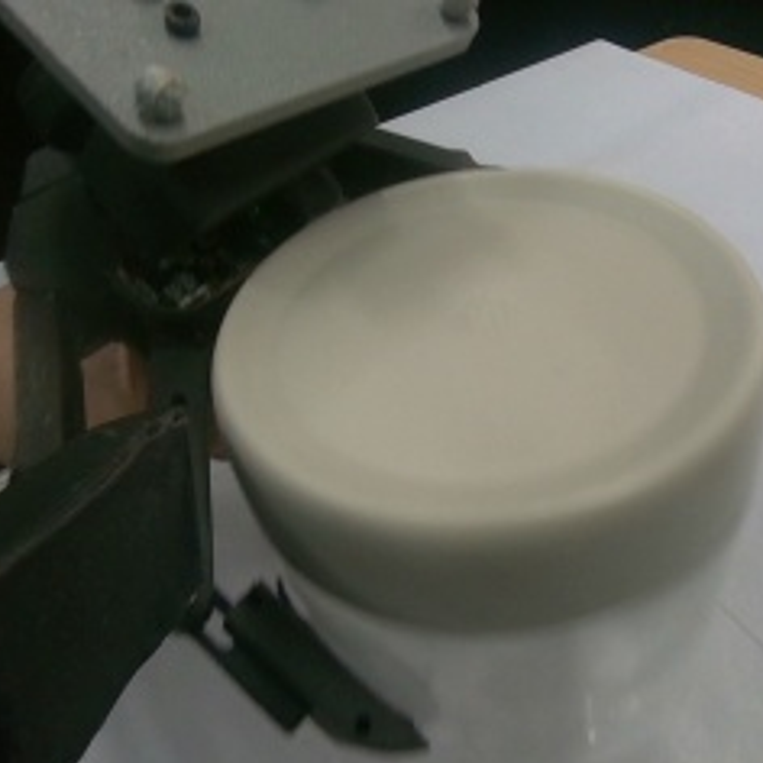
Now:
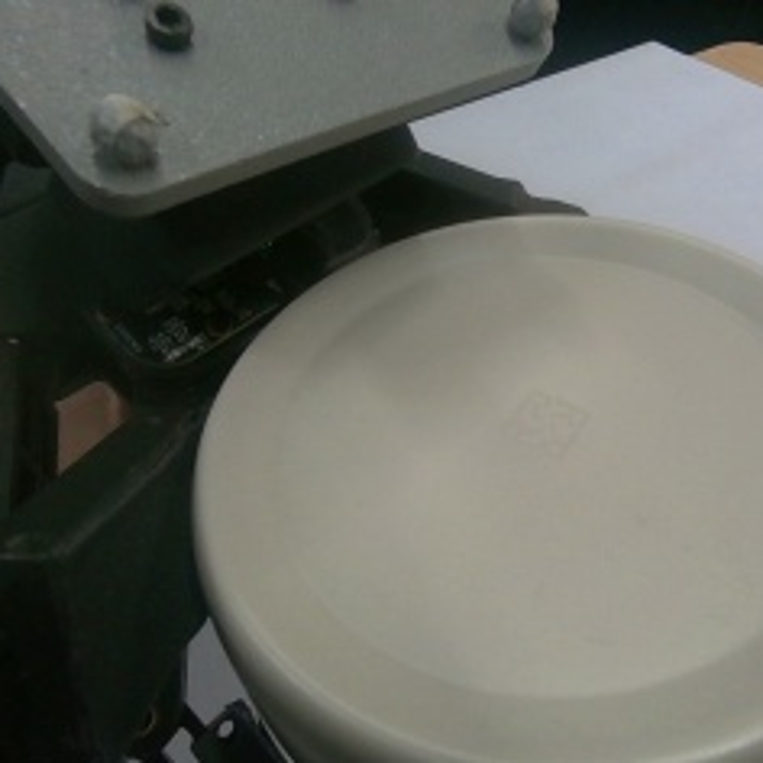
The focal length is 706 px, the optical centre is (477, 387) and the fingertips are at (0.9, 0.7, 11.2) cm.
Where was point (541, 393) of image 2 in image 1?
[484, 297]
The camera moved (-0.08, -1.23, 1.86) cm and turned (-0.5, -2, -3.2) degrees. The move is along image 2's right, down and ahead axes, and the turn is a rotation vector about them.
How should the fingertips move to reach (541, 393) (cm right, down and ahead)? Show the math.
In image 1: (484, 297)
Lens distortion: small
Without the rotation = (484, 297) rotated by (0.5, 2, 3.2) degrees = (514, 292)
Shift in y = 292 − 393 = -101 px
Pixels from centre = 292 − 387 = -95 px
Depth = (focal length × move down − pixels from centre × move ahead) / shift = (706 × (-1.23) − (-95) × 1.86) / (-101) = (-868.38 − (-176.7)) / (-101) = -691.68 / (-101) = 6.8 cm
Right of the camera = (x − centre x) × depth / focal length = (541 − 477) × 6.8 / 706 = 0.6 cm
Down from the camera = (y − centre y) × depth / focal length = (393 − 387) × 6.8 / 706 = 0.1 cm
From the fingertips = (right, down, depth) − fingertips = (0.6, 0.1, 6.8) − (0.9, 0.7, 11.2) = (-0.3, -0.6, -4.4) cm
Between the fingers? no
